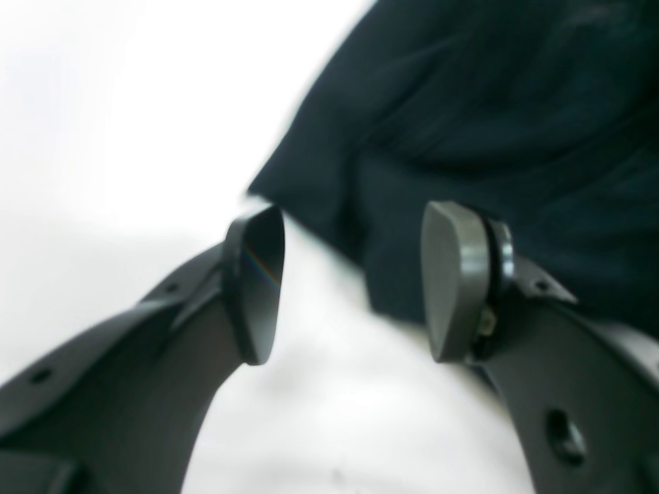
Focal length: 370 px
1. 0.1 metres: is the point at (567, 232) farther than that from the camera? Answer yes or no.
Yes
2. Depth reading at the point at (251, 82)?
Approx. 0.223 metres
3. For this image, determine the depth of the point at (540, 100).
Approx. 0.186 metres
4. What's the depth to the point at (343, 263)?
Approx. 0.212 metres
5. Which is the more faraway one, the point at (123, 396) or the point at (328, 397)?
The point at (328, 397)
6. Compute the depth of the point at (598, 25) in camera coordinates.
Approx. 0.173 metres
